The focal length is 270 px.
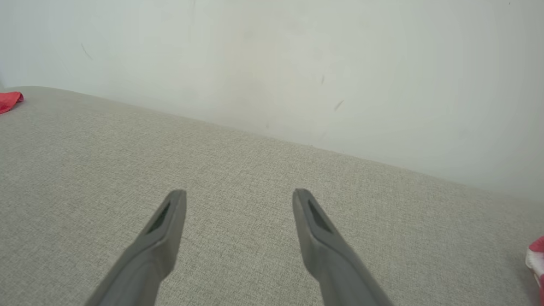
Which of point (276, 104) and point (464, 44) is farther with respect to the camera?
point (276, 104)

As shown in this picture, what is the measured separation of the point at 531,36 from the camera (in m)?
0.323

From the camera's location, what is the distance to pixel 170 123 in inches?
14.00

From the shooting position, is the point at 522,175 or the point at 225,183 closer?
the point at 225,183

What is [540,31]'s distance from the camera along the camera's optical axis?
1.044ft

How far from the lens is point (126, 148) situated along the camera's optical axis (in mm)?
283

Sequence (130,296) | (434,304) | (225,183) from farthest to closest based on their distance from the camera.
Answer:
(225,183), (434,304), (130,296)

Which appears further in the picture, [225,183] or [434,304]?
[225,183]

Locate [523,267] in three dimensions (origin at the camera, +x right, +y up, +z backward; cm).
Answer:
(19.2, -8.7, -20.7)

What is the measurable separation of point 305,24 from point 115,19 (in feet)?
1.213

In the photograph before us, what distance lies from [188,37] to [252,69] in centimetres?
12.9

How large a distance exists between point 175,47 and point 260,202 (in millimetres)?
389

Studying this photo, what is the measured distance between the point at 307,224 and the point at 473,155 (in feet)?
1.405

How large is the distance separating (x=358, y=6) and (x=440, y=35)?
4.25 inches

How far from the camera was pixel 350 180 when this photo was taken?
0.278 meters

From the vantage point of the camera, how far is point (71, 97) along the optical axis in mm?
406

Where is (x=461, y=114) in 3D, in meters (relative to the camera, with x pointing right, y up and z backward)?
(0.260, 0.053, -0.390)

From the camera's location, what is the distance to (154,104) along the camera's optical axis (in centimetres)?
57.5

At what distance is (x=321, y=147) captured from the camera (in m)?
0.492

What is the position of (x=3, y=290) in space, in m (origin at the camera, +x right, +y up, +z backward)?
(-0.174, -0.089, -0.147)

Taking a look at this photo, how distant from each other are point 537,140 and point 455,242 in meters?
0.272

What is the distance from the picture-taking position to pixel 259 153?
11.93 inches

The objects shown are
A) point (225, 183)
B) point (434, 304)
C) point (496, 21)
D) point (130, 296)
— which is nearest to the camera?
point (130, 296)
